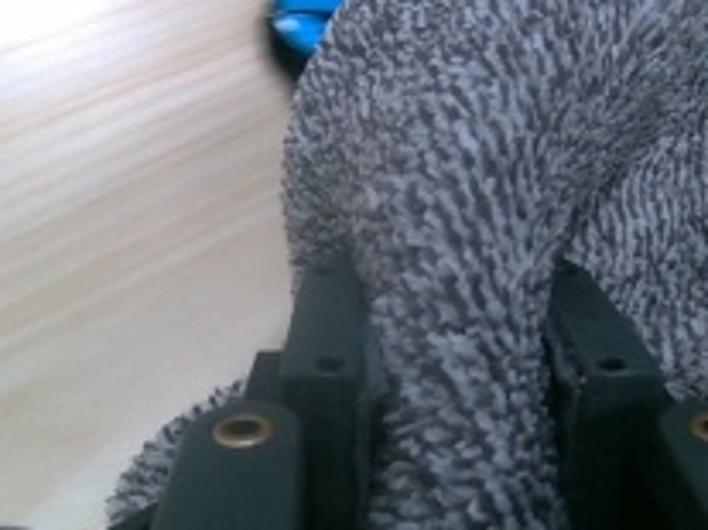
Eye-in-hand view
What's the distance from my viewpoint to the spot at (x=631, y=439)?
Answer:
70 millimetres.
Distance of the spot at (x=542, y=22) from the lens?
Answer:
89 millimetres.
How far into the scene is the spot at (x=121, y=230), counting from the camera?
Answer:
177 millimetres.
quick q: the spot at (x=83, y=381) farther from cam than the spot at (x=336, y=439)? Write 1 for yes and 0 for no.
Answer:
1
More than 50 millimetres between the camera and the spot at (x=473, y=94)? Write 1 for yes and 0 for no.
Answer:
1
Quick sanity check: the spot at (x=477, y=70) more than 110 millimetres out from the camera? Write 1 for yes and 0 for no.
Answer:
0
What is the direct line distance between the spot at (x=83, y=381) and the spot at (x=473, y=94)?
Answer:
108 millimetres.
